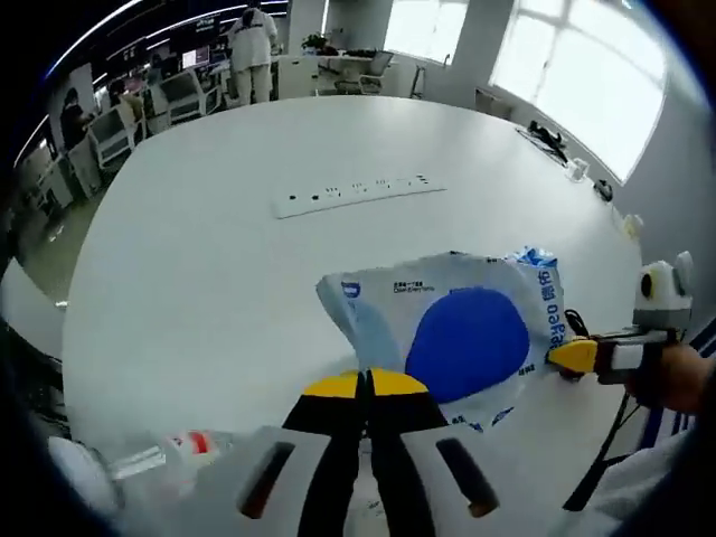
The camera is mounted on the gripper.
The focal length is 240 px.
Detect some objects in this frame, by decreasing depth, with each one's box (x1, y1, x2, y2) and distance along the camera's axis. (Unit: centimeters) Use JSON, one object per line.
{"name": "office chair", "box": [336, 50, 394, 95], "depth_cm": 220.6}
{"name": "white power strip", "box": [272, 175, 445, 219], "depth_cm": 31.7}

